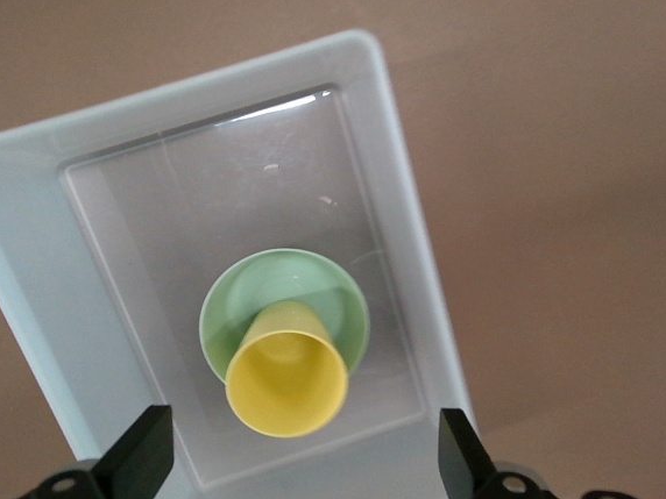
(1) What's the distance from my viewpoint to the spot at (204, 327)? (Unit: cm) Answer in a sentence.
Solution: From where the picture was taken, the spot at (204, 327) is about 32 cm away.
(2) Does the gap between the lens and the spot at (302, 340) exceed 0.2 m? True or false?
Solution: True
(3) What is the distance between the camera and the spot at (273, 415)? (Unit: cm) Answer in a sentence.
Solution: From the lens, the spot at (273, 415) is about 30 cm away.
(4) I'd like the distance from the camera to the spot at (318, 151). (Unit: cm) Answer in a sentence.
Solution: From the lens, the spot at (318, 151) is about 35 cm away.
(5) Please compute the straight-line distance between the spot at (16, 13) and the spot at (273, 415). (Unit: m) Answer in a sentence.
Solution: The segment joining the spot at (16, 13) and the spot at (273, 415) has a length of 0.33 m.
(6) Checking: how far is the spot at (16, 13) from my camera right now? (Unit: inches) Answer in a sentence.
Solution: The distance from the camera to the spot at (16, 13) is 12 in.
